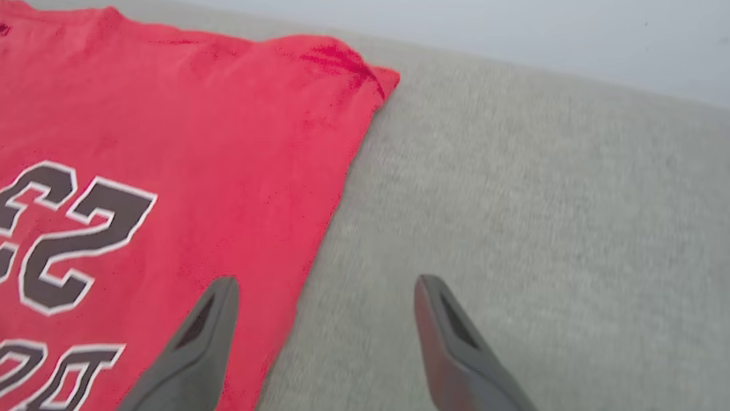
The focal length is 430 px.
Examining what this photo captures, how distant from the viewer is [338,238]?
0.235 m

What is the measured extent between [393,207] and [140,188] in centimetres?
14.9

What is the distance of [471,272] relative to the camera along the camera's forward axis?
0.750 ft

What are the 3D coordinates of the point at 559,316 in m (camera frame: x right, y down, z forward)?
(0.093, 0.053, 0.220)

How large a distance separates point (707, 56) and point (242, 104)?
42.5 centimetres

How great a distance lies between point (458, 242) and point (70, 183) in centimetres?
23.0

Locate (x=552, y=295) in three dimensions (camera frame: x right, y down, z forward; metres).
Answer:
(0.091, 0.044, 0.225)

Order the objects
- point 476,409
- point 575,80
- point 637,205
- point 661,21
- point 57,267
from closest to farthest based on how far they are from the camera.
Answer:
point 476,409 < point 57,267 < point 637,205 < point 575,80 < point 661,21

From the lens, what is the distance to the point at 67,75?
11.84 inches

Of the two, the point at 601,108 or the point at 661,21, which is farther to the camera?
the point at 661,21

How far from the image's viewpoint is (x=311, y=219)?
23.9cm

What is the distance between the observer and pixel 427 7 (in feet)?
1.468

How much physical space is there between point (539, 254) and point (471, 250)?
0.034 meters

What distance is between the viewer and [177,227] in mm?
233

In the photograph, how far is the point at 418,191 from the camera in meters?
0.253

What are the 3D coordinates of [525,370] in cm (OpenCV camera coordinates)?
(7.2, 7.5, 20.6)

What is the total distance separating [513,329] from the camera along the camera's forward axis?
8.47 inches

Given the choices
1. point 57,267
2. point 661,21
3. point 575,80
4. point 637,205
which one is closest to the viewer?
point 57,267

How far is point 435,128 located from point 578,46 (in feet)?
0.841

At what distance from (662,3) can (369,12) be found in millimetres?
260

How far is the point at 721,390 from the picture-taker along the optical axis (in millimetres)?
208

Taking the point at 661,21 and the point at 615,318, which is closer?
the point at 615,318
